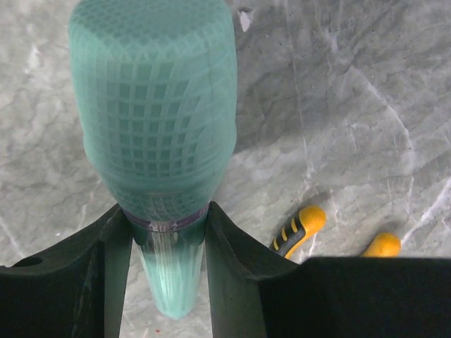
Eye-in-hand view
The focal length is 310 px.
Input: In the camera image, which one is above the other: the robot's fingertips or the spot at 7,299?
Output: the robot's fingertips
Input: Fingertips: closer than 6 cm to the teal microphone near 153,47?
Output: no
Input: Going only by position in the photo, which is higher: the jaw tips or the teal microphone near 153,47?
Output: the teal microphone near 153,47
